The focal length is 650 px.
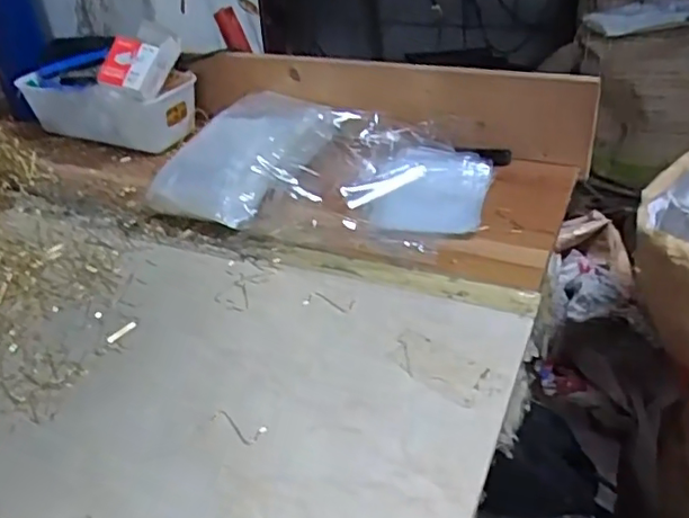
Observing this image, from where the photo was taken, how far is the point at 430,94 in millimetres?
609

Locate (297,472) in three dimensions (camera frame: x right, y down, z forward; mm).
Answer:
(-26, 120, 362)

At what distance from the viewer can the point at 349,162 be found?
610 mm

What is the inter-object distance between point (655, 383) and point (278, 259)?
440 mm

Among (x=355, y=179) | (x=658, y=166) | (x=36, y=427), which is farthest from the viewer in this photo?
(x=658, y=166)

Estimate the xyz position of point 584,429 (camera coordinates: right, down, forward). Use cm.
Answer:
(26.4, 18.7, 71.0)

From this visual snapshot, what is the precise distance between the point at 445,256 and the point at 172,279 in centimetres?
21.8

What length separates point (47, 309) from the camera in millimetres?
499

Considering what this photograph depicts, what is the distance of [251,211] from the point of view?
548 mm

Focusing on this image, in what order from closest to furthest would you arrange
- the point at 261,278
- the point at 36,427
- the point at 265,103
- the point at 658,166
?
the point at 36,427
the point at 261,278
the point at 265,103
the point at 658,166

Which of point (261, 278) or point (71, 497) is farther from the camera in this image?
point (261, 278)

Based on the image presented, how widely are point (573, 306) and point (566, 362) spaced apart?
0.07 m

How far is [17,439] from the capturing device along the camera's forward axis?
0.40m

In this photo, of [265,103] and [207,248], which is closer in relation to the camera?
[207,248]

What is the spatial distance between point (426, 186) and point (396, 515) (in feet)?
0.99

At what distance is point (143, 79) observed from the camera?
0.64 metres

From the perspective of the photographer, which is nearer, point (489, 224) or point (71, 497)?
point (71, 497)

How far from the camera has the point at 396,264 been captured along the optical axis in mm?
502

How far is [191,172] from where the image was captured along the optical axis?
1.892 ft

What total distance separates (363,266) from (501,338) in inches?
4.93

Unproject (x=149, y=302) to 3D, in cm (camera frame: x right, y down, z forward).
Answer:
(-15.0, 3.3, 49.8)

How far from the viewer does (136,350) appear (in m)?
0.45

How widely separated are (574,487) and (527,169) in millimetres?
299
